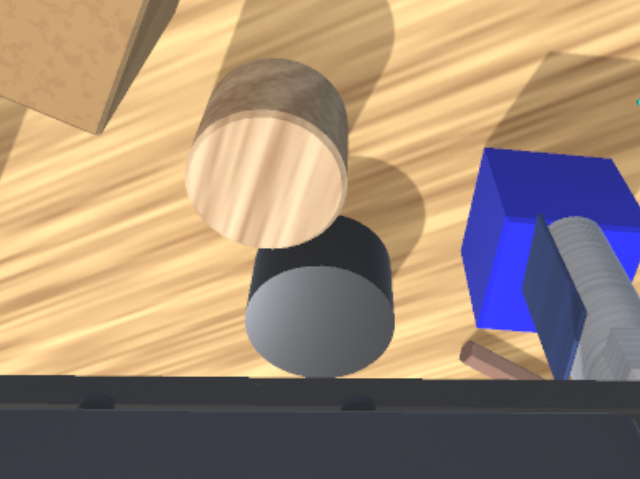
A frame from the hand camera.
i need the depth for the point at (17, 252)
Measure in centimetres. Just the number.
22.7
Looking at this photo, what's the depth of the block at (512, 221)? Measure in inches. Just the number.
6.7
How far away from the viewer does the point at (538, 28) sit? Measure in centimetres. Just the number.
17.9
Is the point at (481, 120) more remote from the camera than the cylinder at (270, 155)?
yes
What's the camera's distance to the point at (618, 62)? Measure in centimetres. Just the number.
18.4
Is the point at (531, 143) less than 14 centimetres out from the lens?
no
